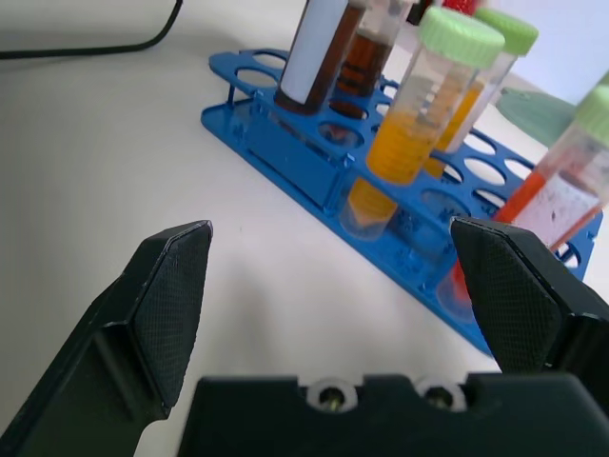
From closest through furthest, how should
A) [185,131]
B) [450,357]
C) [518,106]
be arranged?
1. [450,357]
2. [185,131]
3. [518,106]

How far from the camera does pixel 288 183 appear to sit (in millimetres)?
225

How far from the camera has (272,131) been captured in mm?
215

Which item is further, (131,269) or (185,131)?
(185,131)

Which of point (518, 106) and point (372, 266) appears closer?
point (372, 266)

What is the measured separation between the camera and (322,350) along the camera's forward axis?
16.1 centimetres

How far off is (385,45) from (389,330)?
0.560ft

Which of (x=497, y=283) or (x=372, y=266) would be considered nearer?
(x=497, y=283)

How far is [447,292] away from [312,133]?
107 millimetres

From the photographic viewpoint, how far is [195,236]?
0.303ft

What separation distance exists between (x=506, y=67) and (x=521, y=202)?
8.5 cm

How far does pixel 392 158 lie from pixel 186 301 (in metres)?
0.13

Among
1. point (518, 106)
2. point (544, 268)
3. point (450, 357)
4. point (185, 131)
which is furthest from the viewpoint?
point (518, 106)

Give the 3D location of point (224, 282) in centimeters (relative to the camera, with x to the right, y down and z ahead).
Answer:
(-3.5, 2.5, 17.0)

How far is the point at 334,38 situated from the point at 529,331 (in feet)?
0.52

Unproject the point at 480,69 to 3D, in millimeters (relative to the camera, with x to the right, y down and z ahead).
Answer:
(70, -62, 145)

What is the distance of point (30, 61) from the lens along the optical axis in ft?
0.81

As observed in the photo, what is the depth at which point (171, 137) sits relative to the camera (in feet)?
0.77

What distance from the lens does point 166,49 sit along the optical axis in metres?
0.32

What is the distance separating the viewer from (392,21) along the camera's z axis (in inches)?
8.60

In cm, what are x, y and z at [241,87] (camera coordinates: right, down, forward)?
(-3.5, -8.3, 21.9)

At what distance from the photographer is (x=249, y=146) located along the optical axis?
0.23 metres

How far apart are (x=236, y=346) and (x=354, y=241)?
3.51 inches
